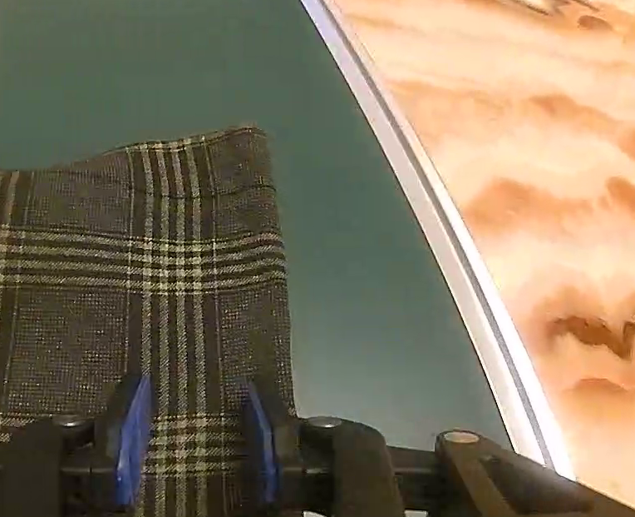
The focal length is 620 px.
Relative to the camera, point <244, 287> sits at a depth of 18.3cm.
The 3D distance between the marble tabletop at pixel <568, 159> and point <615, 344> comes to 11.2cm.
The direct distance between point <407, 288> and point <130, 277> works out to 9.3cm.
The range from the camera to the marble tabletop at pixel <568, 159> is 30.9cm.
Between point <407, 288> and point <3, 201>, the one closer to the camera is point <3, 201>.
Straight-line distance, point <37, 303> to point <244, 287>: 6.1cm.
